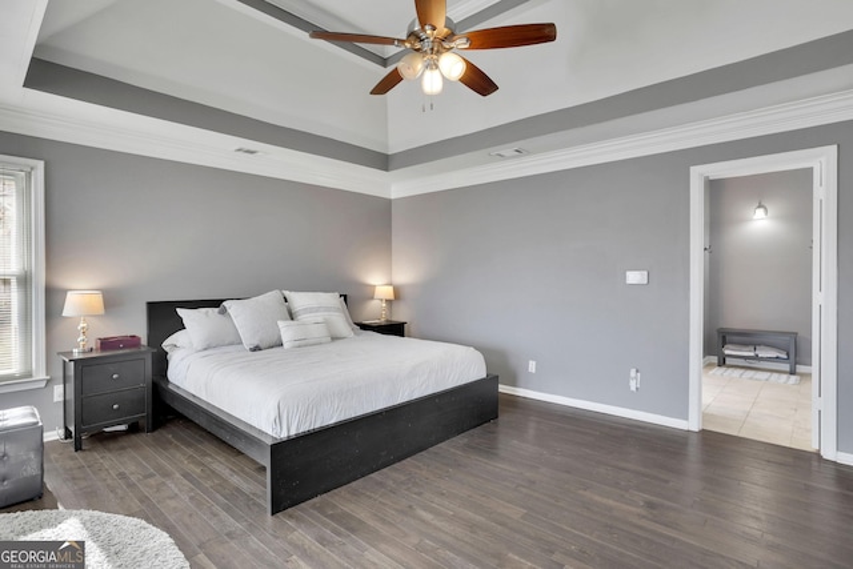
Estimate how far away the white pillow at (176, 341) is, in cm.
384.8
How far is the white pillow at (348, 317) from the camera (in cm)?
475.4
